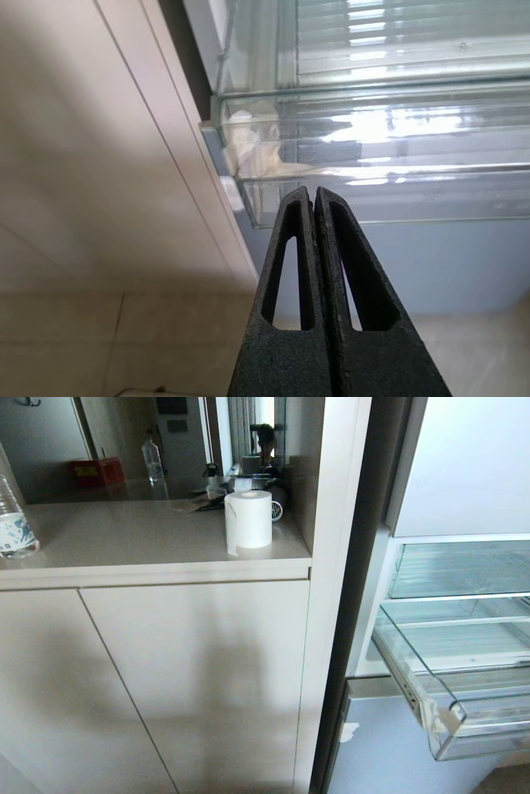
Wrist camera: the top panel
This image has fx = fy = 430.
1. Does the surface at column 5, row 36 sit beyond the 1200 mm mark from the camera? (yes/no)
No.
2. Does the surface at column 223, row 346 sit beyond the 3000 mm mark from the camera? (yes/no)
No.
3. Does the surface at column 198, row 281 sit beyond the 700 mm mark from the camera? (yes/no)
Yes.
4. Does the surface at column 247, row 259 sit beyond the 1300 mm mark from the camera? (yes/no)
No.
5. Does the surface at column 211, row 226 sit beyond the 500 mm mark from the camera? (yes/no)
Yes.
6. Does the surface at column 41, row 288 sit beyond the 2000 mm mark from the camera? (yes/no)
No.
